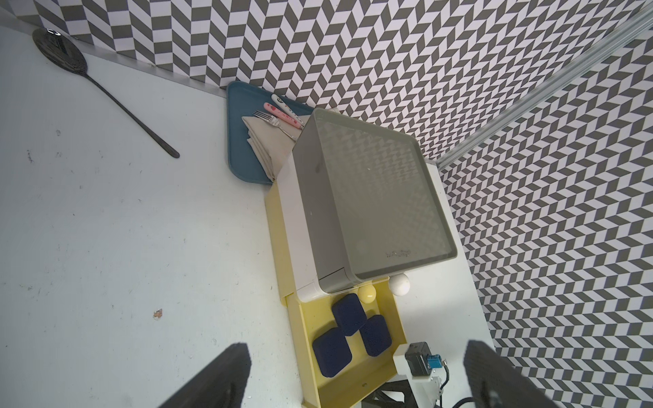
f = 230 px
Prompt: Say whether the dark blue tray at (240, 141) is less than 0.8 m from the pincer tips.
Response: yep

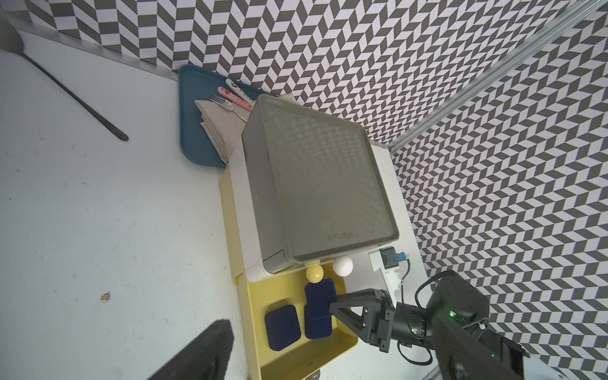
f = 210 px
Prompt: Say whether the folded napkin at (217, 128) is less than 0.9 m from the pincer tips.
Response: yep

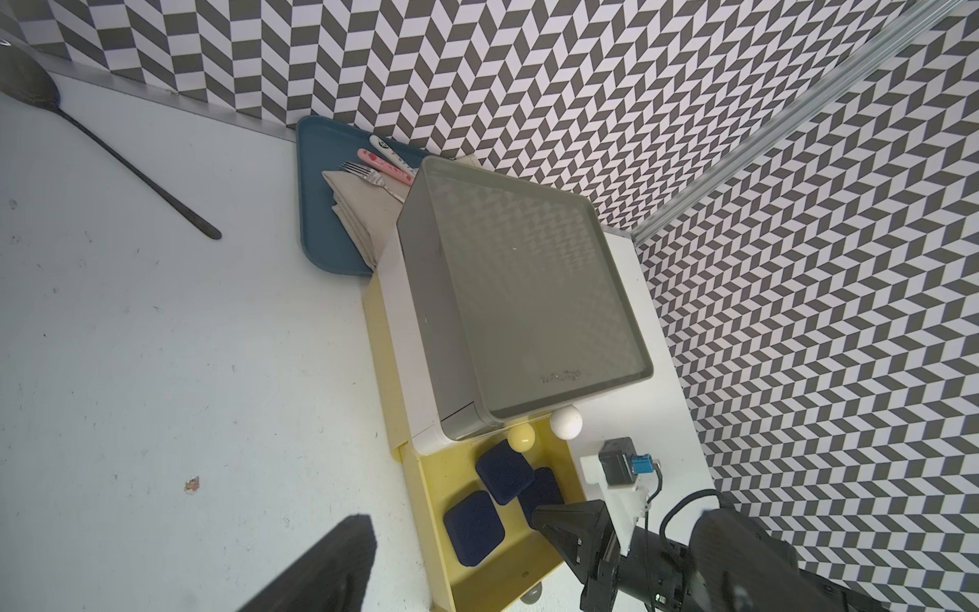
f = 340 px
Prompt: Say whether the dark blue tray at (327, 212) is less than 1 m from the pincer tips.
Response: yep

